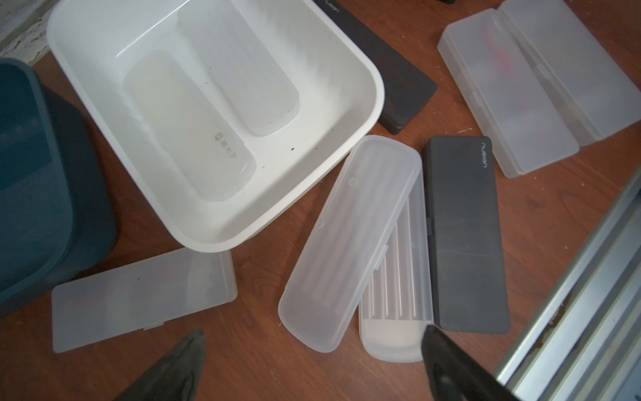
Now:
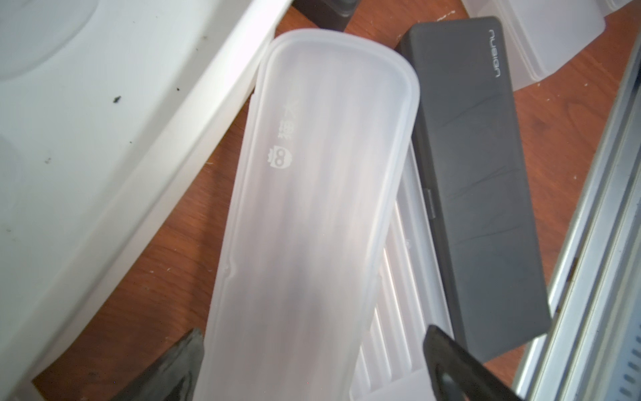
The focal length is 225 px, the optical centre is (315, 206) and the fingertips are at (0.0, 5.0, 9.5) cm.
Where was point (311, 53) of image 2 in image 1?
[376, 145]
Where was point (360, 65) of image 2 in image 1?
[397, 151]
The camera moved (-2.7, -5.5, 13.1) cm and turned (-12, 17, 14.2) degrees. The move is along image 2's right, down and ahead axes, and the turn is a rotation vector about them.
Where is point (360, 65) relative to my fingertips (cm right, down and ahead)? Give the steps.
In image 1: (397, 151)
Lens distortion: small
With the camera's turn undone = (397, 151) rotated by (12, -17, -14.2) degrees = (309, 91)
Parallax in x = 309 - 360 = -51 px
Pixels from centre = 309 - 315 = -6 px
Depth = (focal length * move right - pixels from centre * move ahead) / parallax = (225 * (-2.7) - (-6) * 13.1) / (-51) = (-607.5 - (-78.6)) / (-51) = -528.9 / (-51) = 10.4 cm
Right of the camera: about 2.1 cm
Down from the camera: about -6.1 cm
From the fingertips = (right, down, depth) - fingertips = (2.1, -6.1, 10.4) - (0.0, 5.0, 9.5) = (2.1, -11.1, 0.9) cm
Between the fingers? no
